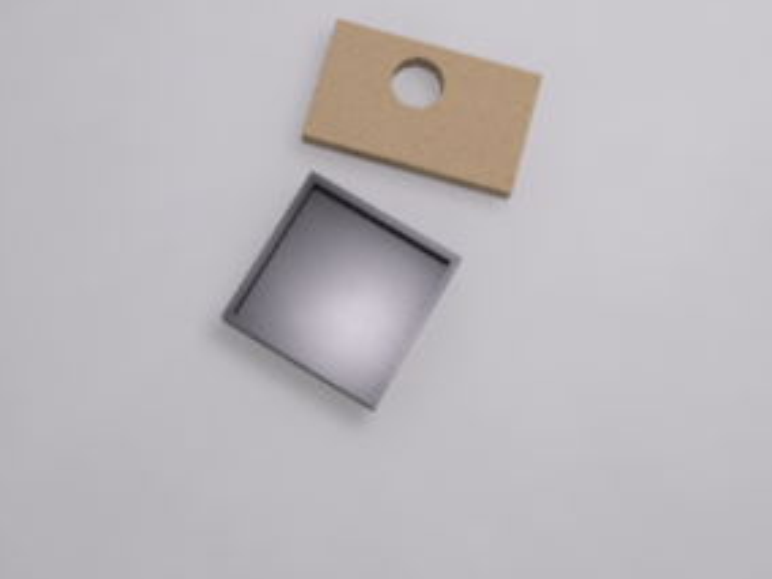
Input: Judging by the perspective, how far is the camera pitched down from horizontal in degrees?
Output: 79
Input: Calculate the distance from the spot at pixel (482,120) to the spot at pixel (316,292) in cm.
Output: 14.3
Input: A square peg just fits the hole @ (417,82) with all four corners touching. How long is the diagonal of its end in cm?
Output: 3.2
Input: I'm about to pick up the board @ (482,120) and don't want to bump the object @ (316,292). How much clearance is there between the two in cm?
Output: 2.1
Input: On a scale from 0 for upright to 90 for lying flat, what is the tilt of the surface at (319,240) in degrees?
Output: 90
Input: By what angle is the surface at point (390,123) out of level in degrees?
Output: 0
